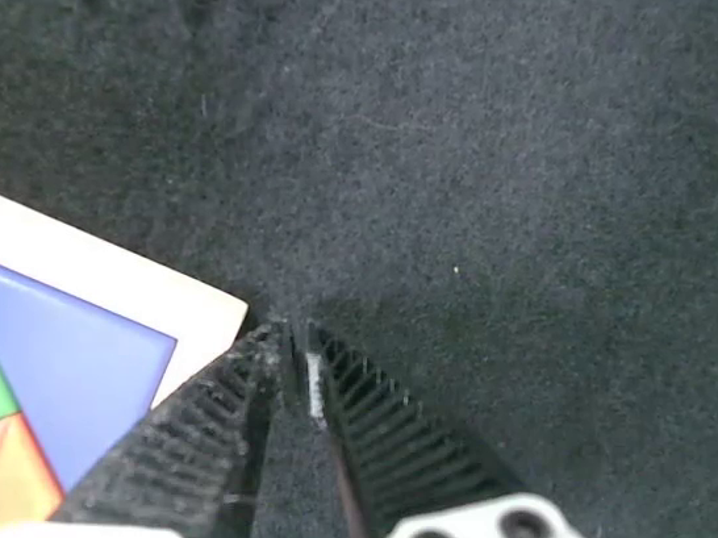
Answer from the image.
(1) What depth does the camera see the spot at (338,396) at? A rough figure will do.
Solution: 4 in
(2) the spot at (222,500) further from lens than the spot at (289,370)
Solution: no
(3) Judging from the image, how far is the spot at (502,257) from the spot at (7,318)? A rough figure will do.
Solution: 4 in
(4) The spot at (24,404) — depth? A rough figure will do.
Solution: 5 in
(5) Estimate the true distance between the spot at (222,500) and the spot at (274,38). A rough figure will do.
Solution: 3 in
(6) How far into the scene is the spot at (274,38), counting from the camera? A rough figure will do.
Solution: 5 in
(7) depth of the spot at (7,318)
A rough figure will do.
Solution: 5 in
